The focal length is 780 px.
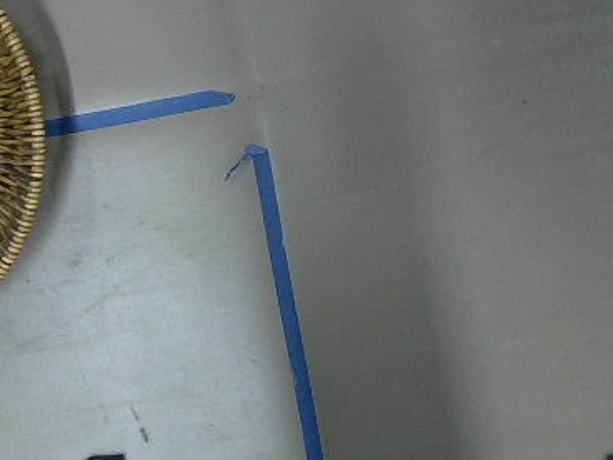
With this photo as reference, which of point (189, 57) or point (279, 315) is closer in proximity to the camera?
point (189, 57)

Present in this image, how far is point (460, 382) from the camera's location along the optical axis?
48.6 centimetres

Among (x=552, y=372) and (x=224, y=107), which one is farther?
(x=552, y=372)

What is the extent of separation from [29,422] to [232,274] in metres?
0.154

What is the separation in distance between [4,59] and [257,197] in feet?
0.516

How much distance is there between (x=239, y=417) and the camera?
479 millimetres

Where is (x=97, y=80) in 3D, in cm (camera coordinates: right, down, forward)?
(-11.9, -8.5, 44.0)

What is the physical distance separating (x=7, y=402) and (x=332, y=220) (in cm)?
22.4

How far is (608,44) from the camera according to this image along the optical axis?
1.501 ft

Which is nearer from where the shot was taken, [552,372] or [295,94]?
[295,94]

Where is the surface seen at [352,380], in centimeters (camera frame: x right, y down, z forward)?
(2.8, 9.3, 48.0)

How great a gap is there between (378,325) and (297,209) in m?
0.088

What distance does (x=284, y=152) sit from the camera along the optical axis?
1.491ft

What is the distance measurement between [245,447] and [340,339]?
0.295 feet

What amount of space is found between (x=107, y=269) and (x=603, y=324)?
306 millimetres

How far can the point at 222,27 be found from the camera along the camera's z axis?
0.440m

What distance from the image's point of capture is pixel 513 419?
0.492 metres

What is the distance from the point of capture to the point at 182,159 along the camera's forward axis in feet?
1.478

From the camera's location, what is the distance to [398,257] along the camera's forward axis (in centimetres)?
47.0

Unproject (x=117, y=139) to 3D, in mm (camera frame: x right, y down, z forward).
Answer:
(-109, -52, 446)

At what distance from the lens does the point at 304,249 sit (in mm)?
465
